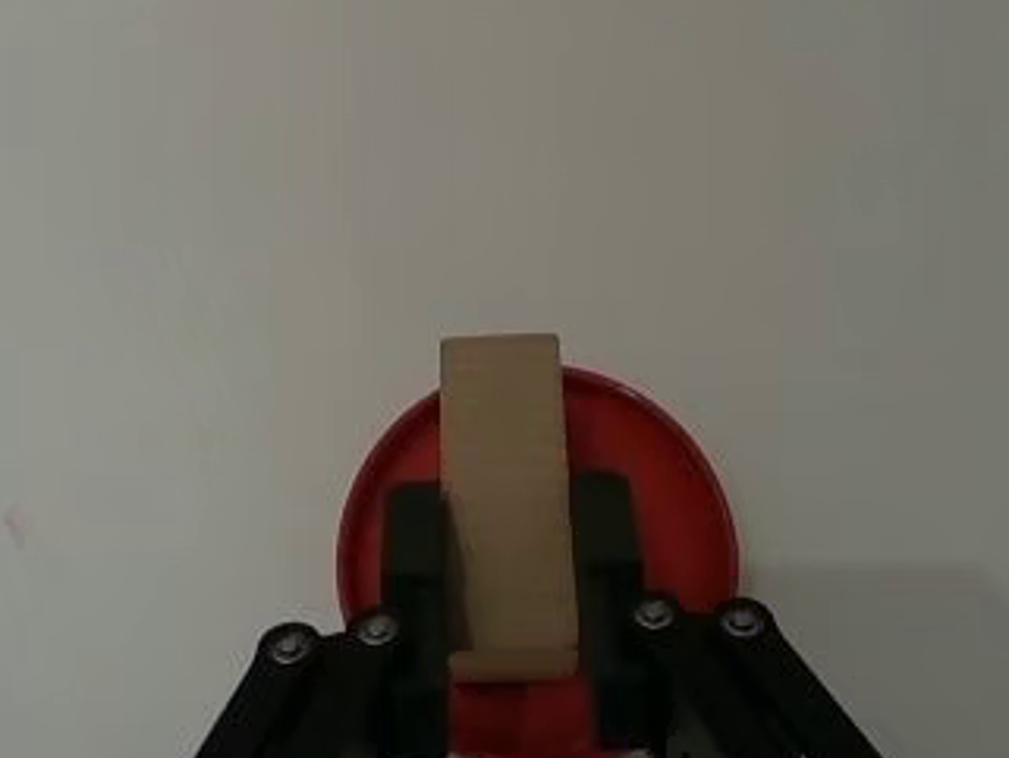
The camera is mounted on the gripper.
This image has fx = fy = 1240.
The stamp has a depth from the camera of 6.7 inches.
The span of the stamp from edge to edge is 0.6 inches.
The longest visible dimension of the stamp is 1.8 inches.
